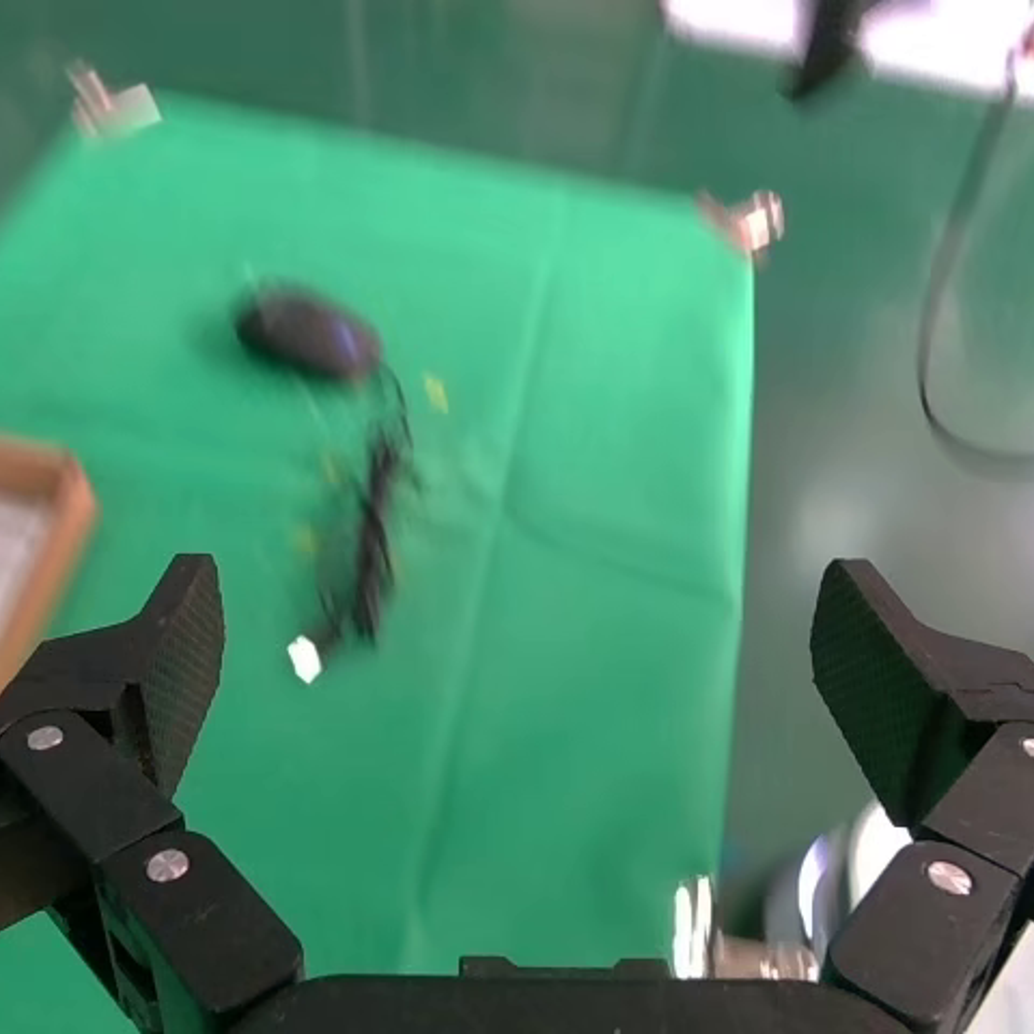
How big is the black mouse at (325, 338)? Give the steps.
Physical size: about 9.9 cm
Edges: (242, 309), (380, 358)
Size in pixels = sqrt((380 - 242)^2 + (358 - 309)^2) = 146 px
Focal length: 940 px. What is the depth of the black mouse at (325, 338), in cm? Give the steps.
Distance = focal length * physical size / size in pixels = 940 * 9.9 / 146 = 63.7 cm
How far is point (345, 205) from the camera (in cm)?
74.9
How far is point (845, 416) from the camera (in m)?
0.674
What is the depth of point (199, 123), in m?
0.793
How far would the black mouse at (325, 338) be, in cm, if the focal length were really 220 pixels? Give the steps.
Distance = focal length * physical size / size in pixels = 220 * 9.9 / 146 = 14.9 cm
